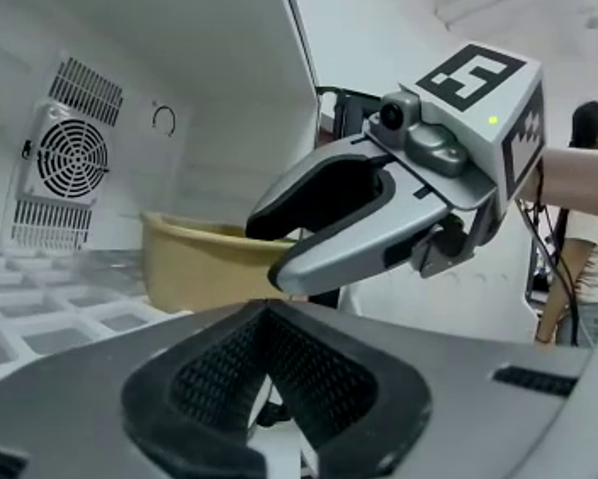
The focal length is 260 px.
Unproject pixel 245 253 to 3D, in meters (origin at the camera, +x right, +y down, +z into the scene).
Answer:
(-0.030, 0.009, 0.145)

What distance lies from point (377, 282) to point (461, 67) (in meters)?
0.273

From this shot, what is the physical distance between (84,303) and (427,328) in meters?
0.407

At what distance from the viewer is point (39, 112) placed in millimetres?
142

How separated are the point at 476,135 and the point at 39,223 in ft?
1.150

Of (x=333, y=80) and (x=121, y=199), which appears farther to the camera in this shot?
(x=333, y=80)

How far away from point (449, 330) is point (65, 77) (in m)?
0.587

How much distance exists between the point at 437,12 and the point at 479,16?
35.9 cm

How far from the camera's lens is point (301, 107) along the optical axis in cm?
31.6

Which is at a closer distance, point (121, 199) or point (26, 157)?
point (26, 157)

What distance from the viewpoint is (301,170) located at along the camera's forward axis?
17.2cm

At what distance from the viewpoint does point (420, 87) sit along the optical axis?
144mm

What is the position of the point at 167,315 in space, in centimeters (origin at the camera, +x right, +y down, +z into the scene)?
(-7.3, 4.6, 13.8)

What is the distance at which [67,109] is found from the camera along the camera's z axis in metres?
0.167

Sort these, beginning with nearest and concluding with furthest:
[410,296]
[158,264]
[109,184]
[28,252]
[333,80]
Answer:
[158,264], [28,252], [109,184], [410,296], [333,80]

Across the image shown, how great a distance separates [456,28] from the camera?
1.522 m

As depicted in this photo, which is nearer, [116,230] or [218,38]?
[218,38]

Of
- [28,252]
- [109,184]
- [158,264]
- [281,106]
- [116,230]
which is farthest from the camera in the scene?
[281,106]

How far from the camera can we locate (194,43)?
19.0 centimetres

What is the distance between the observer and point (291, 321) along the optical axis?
0.103m

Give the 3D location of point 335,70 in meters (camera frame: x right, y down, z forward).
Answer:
(0.166, -0.651, 0.864)

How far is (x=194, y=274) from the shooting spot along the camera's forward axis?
139 mm

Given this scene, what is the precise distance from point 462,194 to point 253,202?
0.257 m
